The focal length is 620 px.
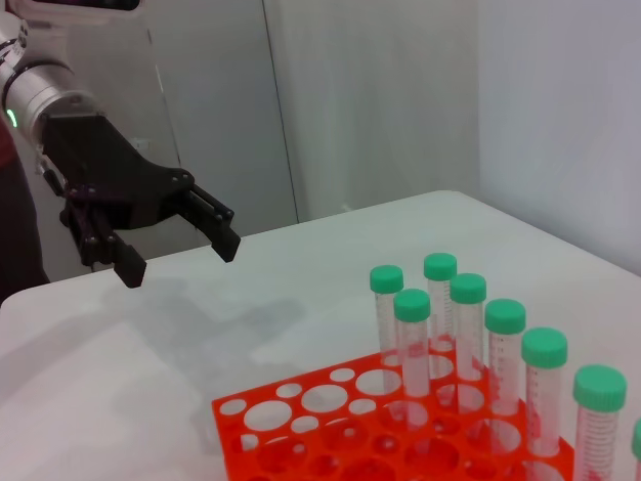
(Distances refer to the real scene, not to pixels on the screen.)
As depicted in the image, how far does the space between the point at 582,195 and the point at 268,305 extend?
1.128ft

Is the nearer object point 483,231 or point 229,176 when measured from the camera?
point 483,231

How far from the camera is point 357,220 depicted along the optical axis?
75.7 centimetres

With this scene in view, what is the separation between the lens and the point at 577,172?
0.648m

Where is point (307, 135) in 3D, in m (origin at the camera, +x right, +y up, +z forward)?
(-0.031, 0.252, 1.489)

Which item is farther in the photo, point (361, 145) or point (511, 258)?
point (361, 145)

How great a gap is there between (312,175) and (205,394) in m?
1.098

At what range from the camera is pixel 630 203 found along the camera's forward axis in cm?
58.6

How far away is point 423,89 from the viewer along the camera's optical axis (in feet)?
3.055

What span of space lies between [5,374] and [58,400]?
0.253 ft

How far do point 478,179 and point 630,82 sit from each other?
0.284 meters

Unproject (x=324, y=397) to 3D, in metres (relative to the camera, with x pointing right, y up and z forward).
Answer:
(0.002, -0.102, 0.402)

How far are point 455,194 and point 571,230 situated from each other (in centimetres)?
17.0

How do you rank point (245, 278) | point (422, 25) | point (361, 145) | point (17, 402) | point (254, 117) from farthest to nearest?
point (254, 117) > point (361, 145) > point (422, 25) > point (245, 278) > point (17, 402)

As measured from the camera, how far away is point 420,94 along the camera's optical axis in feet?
3.098

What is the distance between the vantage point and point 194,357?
51.3 centimetres

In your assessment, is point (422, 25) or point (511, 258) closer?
point (511, 258)

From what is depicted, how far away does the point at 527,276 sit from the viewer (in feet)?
1.872

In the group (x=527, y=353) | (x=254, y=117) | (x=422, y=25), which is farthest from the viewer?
(x=254, y=117)

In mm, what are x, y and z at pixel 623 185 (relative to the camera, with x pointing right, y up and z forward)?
(287, 52, 591)

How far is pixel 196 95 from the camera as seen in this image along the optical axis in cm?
153.2

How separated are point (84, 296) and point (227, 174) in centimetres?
100.4

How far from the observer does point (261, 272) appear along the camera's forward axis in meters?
0.649
